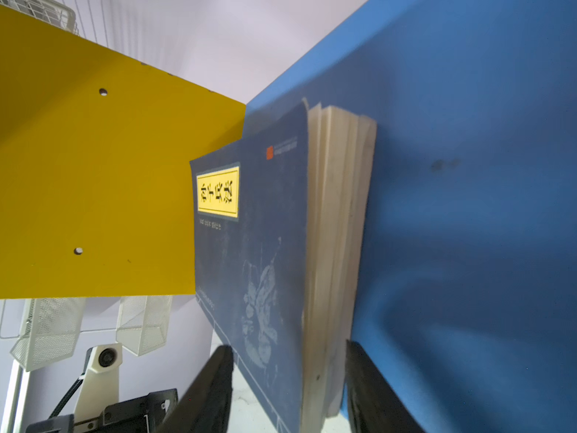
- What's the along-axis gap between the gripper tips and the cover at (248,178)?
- The along-axis distance from the fingertips to the cover at (248,178) works out to 7.6 centimetres.
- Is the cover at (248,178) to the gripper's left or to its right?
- Measured against the claw, the cover at (248,178) lies left.
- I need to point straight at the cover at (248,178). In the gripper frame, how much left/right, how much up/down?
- The sideways and vertical offset from the gripper's axis to the cover at (248,178) is 1.9 centimetres to the left and 4.0 centimetres up.
